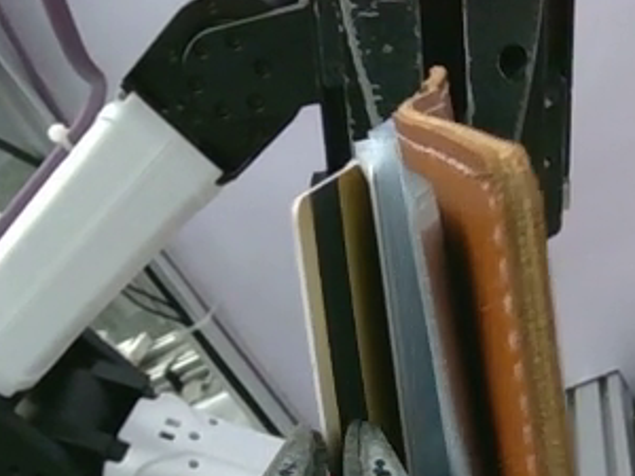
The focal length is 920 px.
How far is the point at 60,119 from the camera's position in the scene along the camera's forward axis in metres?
0.753

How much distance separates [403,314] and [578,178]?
24.03 inches

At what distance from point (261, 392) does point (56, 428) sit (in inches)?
15.18

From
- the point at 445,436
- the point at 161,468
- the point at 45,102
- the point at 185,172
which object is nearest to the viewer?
the point at 445,436

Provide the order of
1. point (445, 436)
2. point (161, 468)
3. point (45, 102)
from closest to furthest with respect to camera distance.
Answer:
point (445, 436) → point (161, 468) → point (45, 102)

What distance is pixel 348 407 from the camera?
0.137 metres

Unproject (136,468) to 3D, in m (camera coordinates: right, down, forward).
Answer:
(-0.091, 0.116, 0.458)

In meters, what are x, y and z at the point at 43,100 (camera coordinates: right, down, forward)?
(-0.216, -0.107, 0.746)

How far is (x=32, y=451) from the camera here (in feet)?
1.461

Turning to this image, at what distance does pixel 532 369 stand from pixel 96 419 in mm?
390

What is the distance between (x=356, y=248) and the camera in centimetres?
13.3

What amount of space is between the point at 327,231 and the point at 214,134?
234 mm

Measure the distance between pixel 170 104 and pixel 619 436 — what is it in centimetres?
49.2

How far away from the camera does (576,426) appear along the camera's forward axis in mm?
739

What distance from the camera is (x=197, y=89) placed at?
1.163 feet

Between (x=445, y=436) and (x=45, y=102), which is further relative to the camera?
(x=45, y=102)

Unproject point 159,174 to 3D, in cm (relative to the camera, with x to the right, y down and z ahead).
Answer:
(-6.4, -2.5, 38.0)

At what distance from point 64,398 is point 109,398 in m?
0.022

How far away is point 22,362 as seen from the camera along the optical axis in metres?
0.438

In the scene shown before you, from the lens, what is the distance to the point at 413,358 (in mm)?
123

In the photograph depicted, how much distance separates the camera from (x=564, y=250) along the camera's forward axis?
0.732 metres

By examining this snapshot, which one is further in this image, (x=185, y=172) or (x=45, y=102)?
(x=45, y=102)
